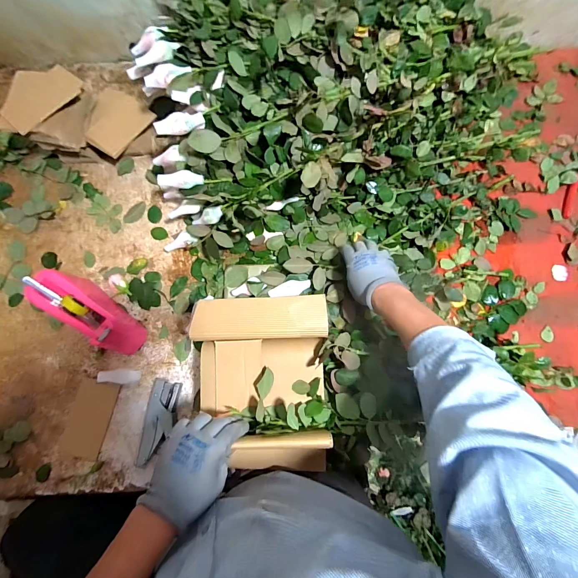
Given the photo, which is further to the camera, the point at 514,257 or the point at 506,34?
the point at 506,34

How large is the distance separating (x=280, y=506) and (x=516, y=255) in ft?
2.258

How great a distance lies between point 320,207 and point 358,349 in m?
0.302

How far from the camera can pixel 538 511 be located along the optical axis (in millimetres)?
213

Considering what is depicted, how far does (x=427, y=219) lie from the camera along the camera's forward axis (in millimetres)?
665

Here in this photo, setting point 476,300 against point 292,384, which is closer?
point 292,384

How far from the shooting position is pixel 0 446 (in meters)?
0.560

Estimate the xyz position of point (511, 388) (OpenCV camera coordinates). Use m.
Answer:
(0.218, 0.097, 0.304)

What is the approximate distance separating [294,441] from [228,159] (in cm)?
48.1

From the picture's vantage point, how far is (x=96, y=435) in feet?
1.903

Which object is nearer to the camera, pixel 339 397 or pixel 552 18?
pixel 339 397

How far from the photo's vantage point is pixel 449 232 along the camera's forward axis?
662 millimetres

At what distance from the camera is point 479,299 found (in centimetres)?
62.9

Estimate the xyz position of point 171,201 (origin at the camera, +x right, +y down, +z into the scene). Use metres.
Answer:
(-0.271, -0.201, 0.714)

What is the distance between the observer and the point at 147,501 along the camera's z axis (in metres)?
0.368

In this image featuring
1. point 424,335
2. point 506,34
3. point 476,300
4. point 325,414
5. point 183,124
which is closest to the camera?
point 424,335

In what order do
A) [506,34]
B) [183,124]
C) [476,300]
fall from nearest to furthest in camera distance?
[183,124], [476,300], [506,34]

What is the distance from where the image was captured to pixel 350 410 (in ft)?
1.620

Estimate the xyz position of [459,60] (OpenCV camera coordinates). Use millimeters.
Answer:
(281, -377, 512)

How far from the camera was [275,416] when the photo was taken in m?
0.507

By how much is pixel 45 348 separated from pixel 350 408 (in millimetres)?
605

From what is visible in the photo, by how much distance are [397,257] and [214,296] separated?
0.393 m

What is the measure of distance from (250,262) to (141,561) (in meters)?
0.490
